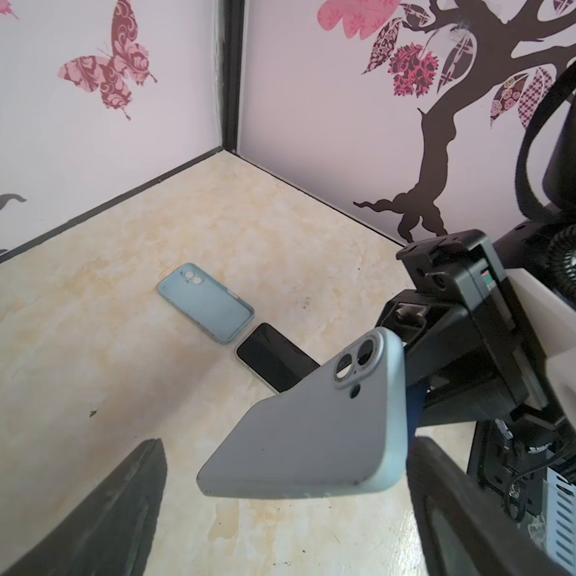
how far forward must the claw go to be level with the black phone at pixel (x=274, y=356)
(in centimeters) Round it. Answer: 30 cm
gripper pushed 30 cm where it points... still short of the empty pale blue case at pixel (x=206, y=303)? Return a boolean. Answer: true
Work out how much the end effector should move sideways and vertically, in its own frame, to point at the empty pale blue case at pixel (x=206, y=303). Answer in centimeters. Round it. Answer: 12 cm to the left, 18 cm down
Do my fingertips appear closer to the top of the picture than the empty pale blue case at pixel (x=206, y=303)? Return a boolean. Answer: false
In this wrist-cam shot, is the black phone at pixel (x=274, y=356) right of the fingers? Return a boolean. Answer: false
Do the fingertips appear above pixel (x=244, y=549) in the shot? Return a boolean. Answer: true
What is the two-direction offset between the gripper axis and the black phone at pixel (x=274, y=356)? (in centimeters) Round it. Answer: 1 cm to the left, 22 cm down
